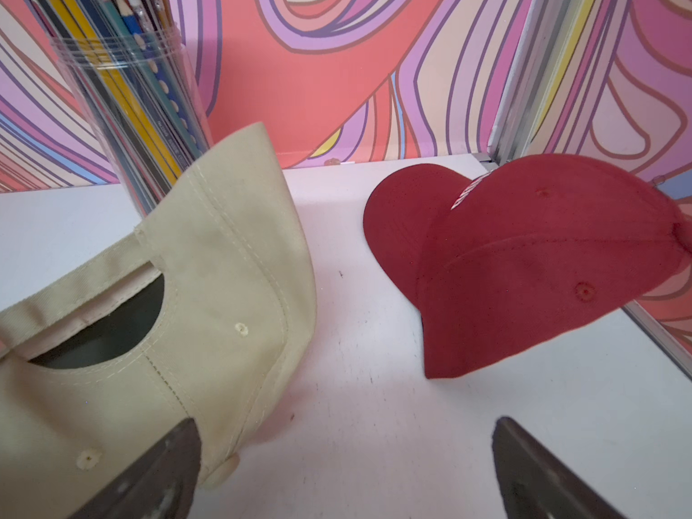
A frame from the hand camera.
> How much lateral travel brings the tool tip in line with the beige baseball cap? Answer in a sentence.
Compared with the fingertips, the beige baseball cap sits off to the side by 14.8cm left.
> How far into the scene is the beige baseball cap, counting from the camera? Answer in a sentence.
The distance from the camera to the beige baseball cap is 14.4cm.
